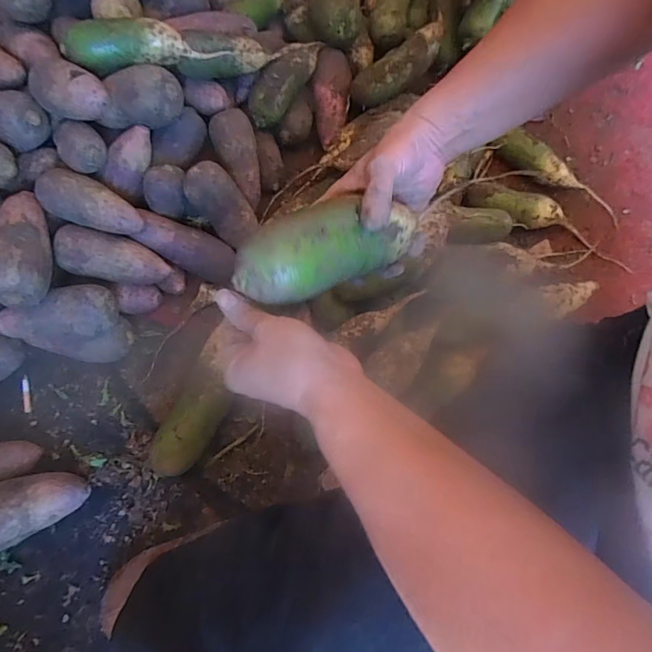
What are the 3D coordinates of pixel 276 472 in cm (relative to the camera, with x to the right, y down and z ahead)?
(-7.2, 21.3, 65.7)

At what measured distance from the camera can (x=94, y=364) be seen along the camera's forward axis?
27.68 inches

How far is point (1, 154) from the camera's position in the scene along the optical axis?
0.595 m

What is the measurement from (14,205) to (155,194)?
17.6cm

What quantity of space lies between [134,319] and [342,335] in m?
0.337

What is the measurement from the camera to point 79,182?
602 mm

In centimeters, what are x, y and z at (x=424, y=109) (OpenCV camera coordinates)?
(7.7, -16.8, 35.2)

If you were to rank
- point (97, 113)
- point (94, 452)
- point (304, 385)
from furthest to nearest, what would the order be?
1. point (94, 452)
2. point (97, 113)
3. point (304, 385)

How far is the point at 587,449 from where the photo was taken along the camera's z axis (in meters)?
0.608

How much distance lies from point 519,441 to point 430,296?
23.4 centimetres

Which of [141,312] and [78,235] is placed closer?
[78,235]

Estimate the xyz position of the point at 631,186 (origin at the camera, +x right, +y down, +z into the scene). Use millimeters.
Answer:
(539, -246, 796)

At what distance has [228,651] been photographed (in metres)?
0.228

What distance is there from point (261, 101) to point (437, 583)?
732mm

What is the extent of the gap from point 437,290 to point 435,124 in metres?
0.307

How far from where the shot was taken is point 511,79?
0.324 metres

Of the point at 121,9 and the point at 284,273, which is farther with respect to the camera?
the point at 121,9

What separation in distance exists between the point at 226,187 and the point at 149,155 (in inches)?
4.90

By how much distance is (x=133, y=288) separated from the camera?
0.683m

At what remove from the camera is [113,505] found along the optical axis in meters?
0.646

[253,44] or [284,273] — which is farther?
[253,44]

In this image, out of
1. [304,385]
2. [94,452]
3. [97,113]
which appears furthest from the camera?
[94,452]

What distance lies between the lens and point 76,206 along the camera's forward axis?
0.600 metres
